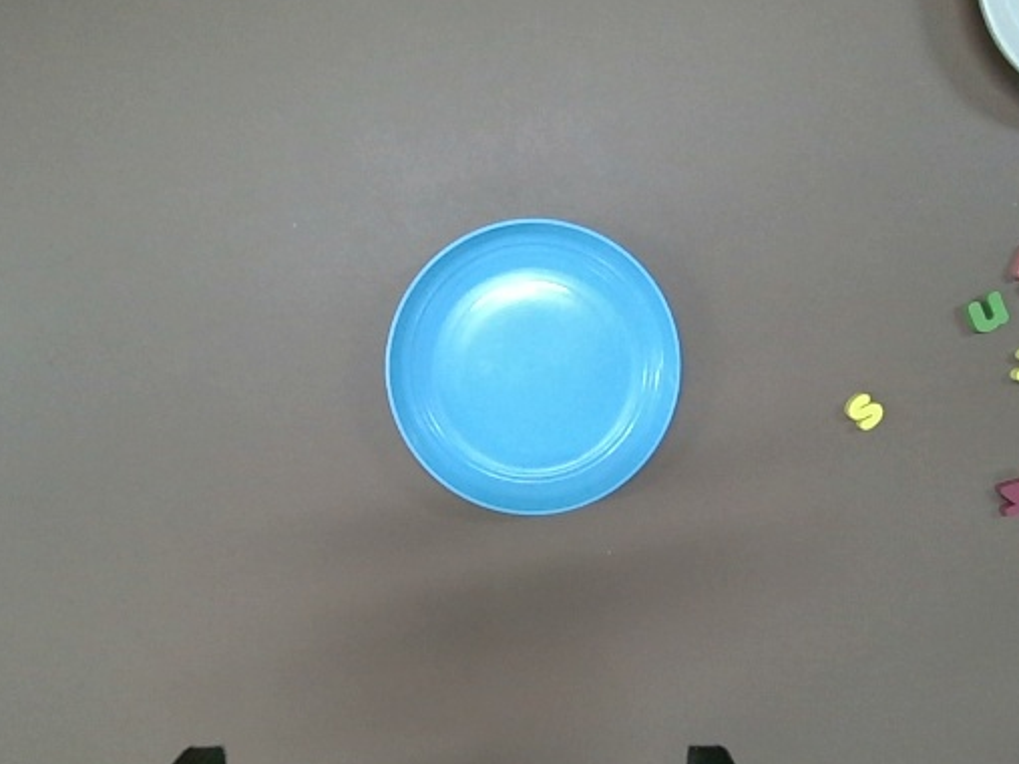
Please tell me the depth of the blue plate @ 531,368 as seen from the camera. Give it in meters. 0.540 meters
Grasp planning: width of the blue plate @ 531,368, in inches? 7.8 inches
